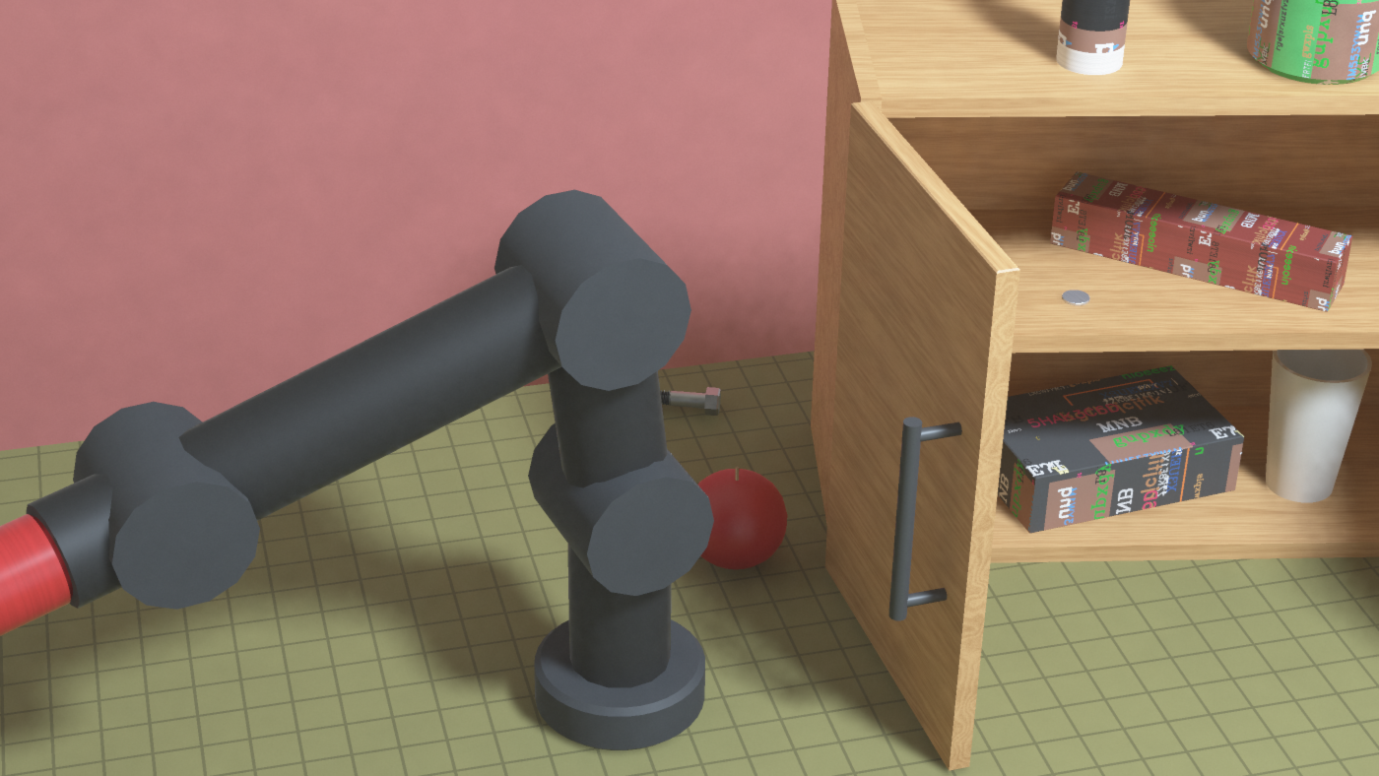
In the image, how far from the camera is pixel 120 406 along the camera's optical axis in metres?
2.189

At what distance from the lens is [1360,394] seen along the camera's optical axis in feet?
5.494

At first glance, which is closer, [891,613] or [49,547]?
[49,547]

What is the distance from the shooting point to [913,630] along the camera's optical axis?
1.506 meters

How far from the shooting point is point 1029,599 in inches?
64.51

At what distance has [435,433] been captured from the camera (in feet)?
5.920

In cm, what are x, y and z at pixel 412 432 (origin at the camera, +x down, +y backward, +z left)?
(2.6, -134.9, 15.8)

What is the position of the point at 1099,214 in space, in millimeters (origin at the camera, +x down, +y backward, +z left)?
(-122, -1653, -287)

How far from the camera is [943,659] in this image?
146.2cm

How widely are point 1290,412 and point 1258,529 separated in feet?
0.286

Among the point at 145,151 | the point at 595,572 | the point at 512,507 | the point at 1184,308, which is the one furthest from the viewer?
the point at 145,151

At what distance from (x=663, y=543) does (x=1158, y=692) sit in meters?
0.364

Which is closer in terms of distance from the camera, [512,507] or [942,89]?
[942,89]

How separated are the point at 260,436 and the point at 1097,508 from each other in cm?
64.7

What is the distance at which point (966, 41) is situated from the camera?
1554 mm

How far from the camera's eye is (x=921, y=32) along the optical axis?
5.134 feet

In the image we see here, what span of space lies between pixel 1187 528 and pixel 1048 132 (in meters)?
0.300
